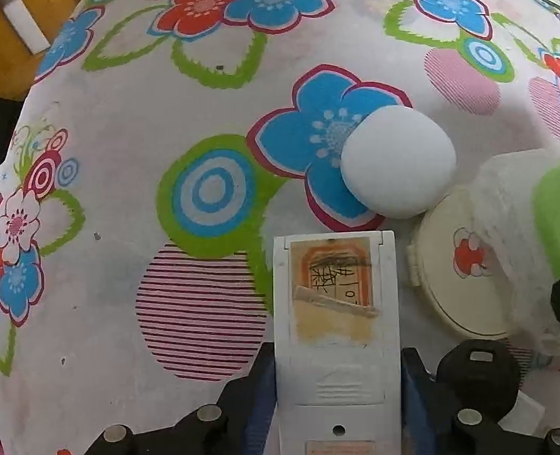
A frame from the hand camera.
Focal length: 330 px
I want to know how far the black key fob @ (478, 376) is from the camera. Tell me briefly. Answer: 9.0 centimetres or so.
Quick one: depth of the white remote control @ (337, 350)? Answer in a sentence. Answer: Its depth is about 9.9 centimetres.
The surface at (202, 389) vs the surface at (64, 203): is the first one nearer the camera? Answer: yes
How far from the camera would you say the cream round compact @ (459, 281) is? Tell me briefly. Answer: About 12.1 centimetres.
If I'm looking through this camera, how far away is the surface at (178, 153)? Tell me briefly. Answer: Roughly 14.8 centimetres from the viewpoint.
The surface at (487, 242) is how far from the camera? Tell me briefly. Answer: Estimated at 12.4 centimetres.
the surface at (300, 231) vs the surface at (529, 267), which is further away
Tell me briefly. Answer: The surface at (300, 231), by depth.
